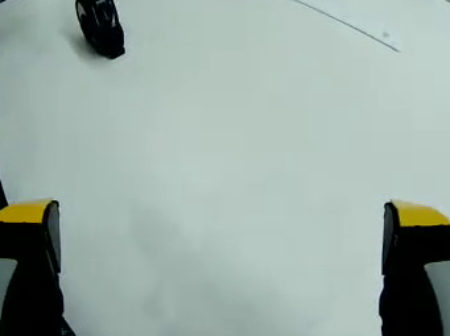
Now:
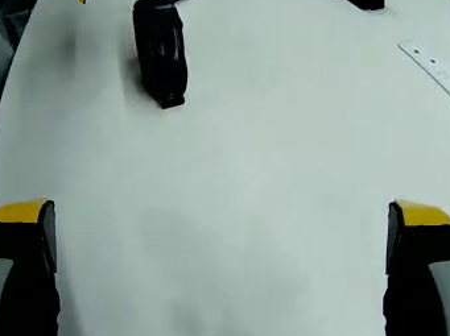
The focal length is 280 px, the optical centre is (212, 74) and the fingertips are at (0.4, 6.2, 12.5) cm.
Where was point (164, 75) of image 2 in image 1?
[107, 39]
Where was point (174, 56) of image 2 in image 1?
[113, 22]
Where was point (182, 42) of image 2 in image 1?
[116, 13]
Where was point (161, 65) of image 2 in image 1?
[104, 30]
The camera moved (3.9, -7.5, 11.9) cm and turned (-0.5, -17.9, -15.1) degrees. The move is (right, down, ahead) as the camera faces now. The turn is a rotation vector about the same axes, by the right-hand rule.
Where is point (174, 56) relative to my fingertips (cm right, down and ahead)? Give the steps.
In image 1: (113, 22)
Lens distortion: too large to triangulate
Depth by eye ≈ 26.0 cm
Right of the camera = (x - centre x) · depth / focal length = (174 - 212) · 26.0 / 280 = -3.5 cm
Down from the camera = (y - centre y) · depth / focal length = (56 - 74) · 26.0 / 280 = -1.7 cm
From the fingertips = (right, down, depth) - fingertips = (-3.5, -1.7, 26.0) - (0.4, 6.2, 12.5) = (-3.9, -7.9, 13.5) cm
Is that point where the fingertips would close? no
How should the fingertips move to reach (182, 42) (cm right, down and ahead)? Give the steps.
In image 1: (116, 13)
Lens distortion: too large to triangulate
Depth by eye ≈ 26.1 cm
Right of the camera = (x - centre x) · depth / focal length = (182 - 212) · 26.1 / 280 = -2.8 cm
Down from the camera = (y - centre y) · depth / focal length = (42 - 74) · 26.1 / 280 = -3.0 cm
From the fingertips = (right, down, depth) - fingertips = (-2.8, -3.0, 26.1) - (0.4, 6.2, 12.5) = (-3.2, -9.2, 13.6) cm
Is that point where the fingertips would close? no
